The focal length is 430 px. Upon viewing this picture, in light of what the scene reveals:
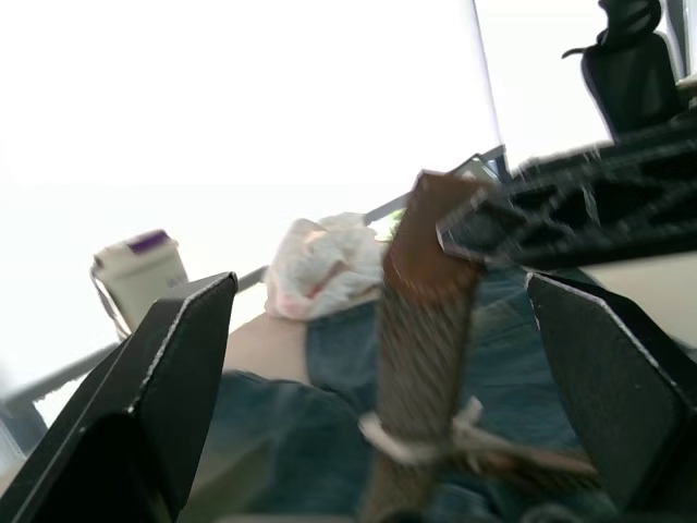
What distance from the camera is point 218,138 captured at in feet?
2.686

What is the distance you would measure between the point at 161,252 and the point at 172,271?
0.079ft

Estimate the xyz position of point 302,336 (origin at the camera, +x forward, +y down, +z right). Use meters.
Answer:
(0.530, 0.095, -0.054)

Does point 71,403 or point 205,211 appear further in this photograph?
point 205,211

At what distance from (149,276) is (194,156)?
16.43 inches

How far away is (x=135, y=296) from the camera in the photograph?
434 mm

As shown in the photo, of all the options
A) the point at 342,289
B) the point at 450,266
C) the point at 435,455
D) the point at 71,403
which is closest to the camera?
the point at 71,403

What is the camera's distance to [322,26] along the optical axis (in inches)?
37.80

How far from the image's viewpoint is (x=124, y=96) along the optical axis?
0.720m

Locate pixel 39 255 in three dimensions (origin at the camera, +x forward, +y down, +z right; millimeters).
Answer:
(633, -6, -459)

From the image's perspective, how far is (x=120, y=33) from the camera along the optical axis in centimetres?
71.2

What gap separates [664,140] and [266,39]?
3.046 ft

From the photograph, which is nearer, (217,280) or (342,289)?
(217,280)

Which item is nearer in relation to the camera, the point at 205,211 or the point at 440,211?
the point at 440,211

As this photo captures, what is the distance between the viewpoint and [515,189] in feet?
0.343

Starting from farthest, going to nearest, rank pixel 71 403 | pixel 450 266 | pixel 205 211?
pixel 205 211 → pixel 450 266 → pixel 71 403

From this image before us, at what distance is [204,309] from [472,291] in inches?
2.77

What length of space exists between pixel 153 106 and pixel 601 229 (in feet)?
2.666

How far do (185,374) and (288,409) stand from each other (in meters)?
0.322

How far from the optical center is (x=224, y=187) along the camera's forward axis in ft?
2.683

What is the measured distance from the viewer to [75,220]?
0.667 m

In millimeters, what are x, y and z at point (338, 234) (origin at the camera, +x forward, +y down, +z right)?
(645, -38, -11)

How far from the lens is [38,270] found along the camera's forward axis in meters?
0.629
